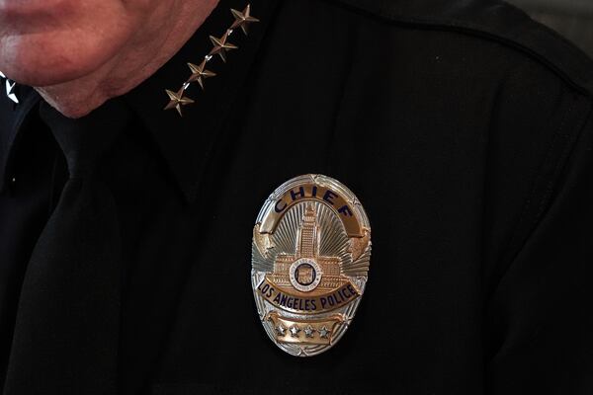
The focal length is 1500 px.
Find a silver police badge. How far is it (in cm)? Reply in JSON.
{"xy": [310, 264], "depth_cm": 61.2}
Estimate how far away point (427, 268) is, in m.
0.615
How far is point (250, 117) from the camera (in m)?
0.639
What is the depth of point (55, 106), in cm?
61.4
